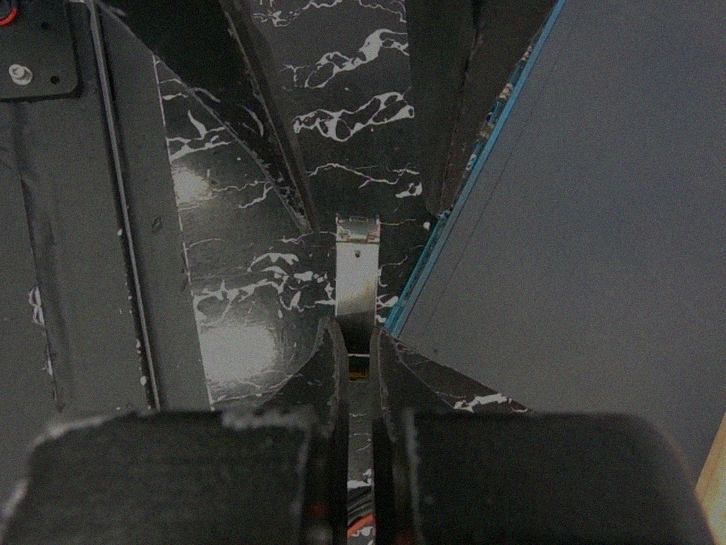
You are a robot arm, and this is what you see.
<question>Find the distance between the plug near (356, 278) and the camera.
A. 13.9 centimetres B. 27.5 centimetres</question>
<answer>A. 13.9 centimetres</answer>
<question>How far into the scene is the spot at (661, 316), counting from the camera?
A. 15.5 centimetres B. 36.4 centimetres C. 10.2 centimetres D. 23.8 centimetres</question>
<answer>B. 36.4 centimetres</answer>
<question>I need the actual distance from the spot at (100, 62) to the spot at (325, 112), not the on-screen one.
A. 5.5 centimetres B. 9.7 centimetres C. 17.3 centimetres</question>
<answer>C. 17.3 centimetres</answer>
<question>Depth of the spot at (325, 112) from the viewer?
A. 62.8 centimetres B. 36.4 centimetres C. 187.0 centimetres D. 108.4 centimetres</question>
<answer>B. 36.4 centimetres</answer>
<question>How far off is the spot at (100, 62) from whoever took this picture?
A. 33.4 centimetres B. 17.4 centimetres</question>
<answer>A. 33.4 centimetres</answer>
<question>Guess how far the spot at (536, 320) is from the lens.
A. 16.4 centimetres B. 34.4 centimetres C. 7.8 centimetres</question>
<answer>B. 34.4 centimetres</answer>
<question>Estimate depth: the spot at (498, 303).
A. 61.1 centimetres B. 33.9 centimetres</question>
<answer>B. 33.9 centimetres</answer>
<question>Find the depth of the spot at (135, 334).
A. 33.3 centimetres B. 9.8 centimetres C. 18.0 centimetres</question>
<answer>A. 33.3 centimetres</answer>
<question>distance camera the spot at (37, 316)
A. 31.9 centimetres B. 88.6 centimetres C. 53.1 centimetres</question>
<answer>A. 31.9 centimetres</answer>
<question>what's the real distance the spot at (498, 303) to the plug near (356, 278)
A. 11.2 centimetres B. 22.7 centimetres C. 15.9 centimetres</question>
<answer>B. 22.7 centimetres</answer>
